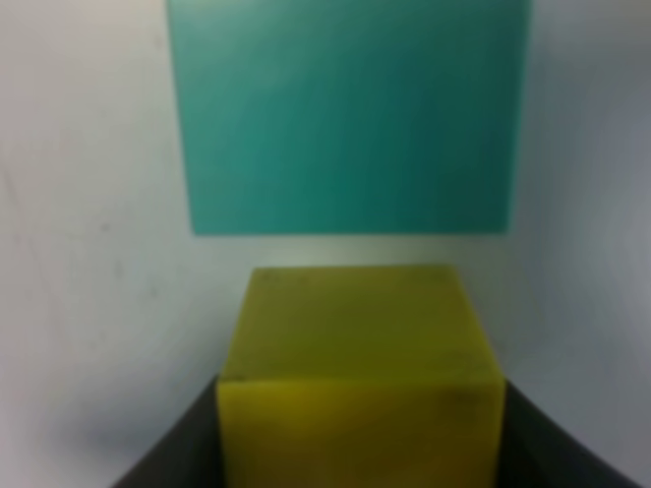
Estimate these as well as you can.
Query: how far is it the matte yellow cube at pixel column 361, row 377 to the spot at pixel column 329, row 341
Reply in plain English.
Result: distance from the matte yellow cube at pixel column 361, row 377 to the spot at pixel column 329, row 341 is roughly 1.0 cm
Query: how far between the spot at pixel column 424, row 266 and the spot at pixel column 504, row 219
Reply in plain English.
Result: As the crow flies, the spot at pixel column 424, row 266 to the spot at pixel column 504, row 219 is 1.7 cm.
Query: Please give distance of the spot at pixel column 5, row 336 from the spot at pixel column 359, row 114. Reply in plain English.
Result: The distance from the spot at pixel column 5, row 336 to the spot at pixel column 359, row 114 is 8.1 cm.
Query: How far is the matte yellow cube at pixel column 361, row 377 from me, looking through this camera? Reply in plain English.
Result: Along the camera's viewing axis, the matte yellow cube at pixel column 361, row 377 is 9.3 cm out.
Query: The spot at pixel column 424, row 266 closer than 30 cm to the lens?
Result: yes
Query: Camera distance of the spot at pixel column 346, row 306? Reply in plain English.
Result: From the viewpoint of this photo, the spot at pixel column 346, row 306 is 11.0 cm away.
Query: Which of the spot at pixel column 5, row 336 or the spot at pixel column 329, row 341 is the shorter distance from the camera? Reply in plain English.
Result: Between the spot at pixel column 5, row 336 and the spot at pixel column 329, row 341, the one that comes first in depth is the spot at pixel column 329, row 341.
